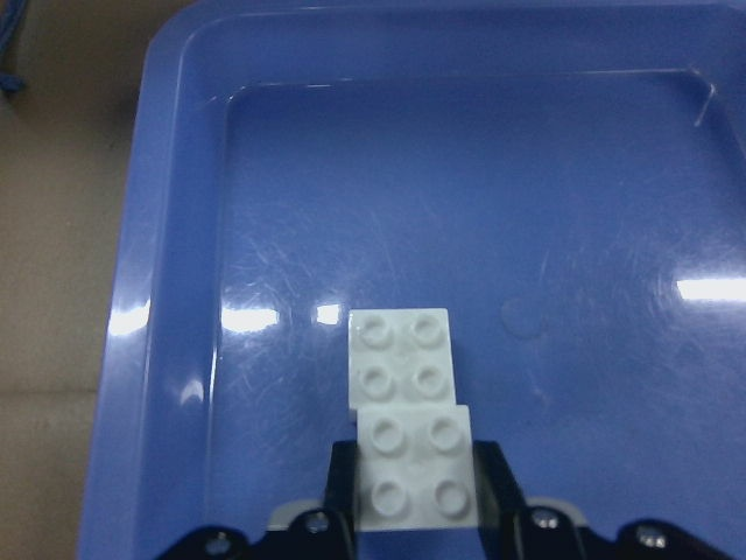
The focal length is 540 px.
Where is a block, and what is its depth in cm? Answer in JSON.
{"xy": [415, 463], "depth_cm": 15.1}
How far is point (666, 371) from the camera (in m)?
0.19
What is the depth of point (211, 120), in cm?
22.6
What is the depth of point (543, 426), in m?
0.18
